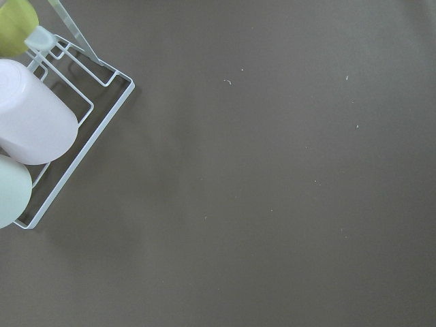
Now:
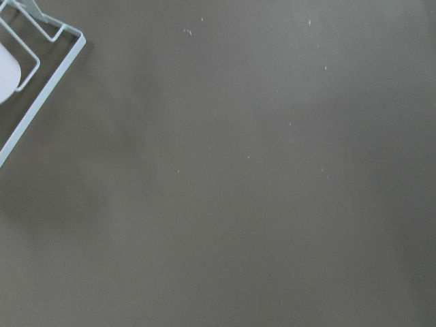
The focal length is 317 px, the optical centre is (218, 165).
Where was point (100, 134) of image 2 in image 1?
[140, 176]
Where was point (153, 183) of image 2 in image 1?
[183, 225]
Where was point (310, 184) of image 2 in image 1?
[328, 240]
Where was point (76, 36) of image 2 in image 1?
[127, 81]
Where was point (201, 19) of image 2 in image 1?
[241, 70]
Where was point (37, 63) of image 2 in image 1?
[91, 106]
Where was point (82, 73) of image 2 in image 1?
[129, 118]
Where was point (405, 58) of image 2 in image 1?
out of view
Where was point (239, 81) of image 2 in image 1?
[271, 134]
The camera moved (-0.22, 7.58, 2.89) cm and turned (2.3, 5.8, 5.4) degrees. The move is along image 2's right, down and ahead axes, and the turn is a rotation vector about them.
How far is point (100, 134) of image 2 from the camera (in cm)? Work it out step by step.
Match in image 1: (140, 176)
Lens distortion: small
With the camera's turn undone = (140, 176) rotated by (-2.3, -5.8, -5.4) degrees = (107, 198)
Shift in y = 198 - 134 = 64 px
Pixels from centre = 198 - 165 = 33 px
Depth = (focal length * move down - pixels from centre * move ahead) / shift = (317 * 7.58 - 33 * 2.89) / 64 = (2402.86 - 95.37) / 64 = 2307.49 / 64 = 36.1 cm
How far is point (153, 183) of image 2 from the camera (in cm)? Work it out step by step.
Match in image 1: (183, 225)
Lens distortion: small
With the camera's turn undone = (183, 225) rotated by (-2.3, -5.8, -5.4) degrees = (156, 244)
Shift in y = 244 - 183 = 61 px
Pixels from centre = 244 - 165 = 79 px
Depth = (focal length * move down - pixels from centre * move ahead) / shift = (317 * 7.58 - 79 * 2.89) / 61 = (2402.86 - 228.31) / 61 = 2174.55 / 61 = 35.6 cm
